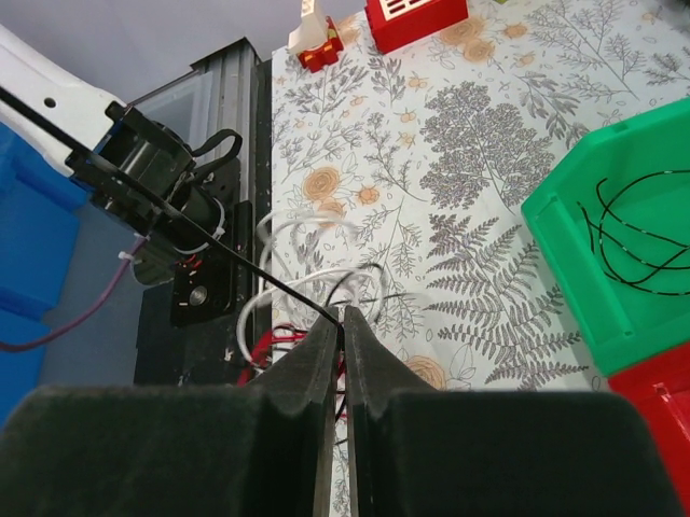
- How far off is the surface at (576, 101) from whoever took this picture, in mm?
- Around 345 millimetres
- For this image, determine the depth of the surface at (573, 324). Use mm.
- Around 270 millimetres
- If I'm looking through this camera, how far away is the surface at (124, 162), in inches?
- Around 12.6 inches
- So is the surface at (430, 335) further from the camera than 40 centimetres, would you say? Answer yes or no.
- No
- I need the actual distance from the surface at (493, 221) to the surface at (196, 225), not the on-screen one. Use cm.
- Around 26.2 centimetres
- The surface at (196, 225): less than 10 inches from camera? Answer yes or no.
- No
